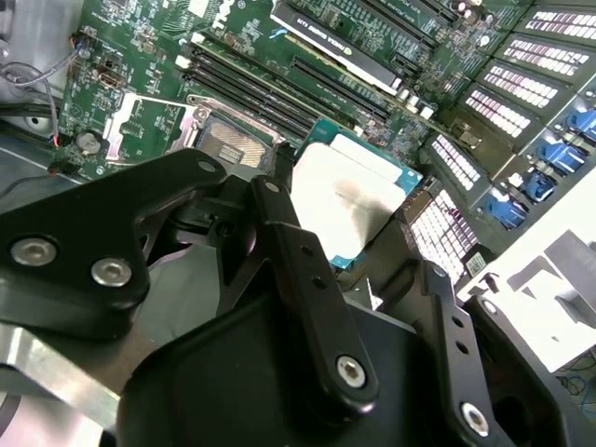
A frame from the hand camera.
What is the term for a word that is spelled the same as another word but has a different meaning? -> Such a word is called a homograph.
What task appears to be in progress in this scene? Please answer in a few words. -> Handling a processor over a computer motherboard.
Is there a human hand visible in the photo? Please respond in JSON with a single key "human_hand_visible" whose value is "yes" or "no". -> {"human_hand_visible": "no"}
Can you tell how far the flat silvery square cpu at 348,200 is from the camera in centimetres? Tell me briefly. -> It's about 15.2 centimeters away.
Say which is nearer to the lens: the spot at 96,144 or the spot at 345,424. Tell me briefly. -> The spot at 345,424 is the nearer one.
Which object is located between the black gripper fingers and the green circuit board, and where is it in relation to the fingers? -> A flat, silvery processor-like component is next to the tips of the black gripper fingers.
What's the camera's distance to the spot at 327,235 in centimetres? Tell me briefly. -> I'd say 15.1 centimeters.
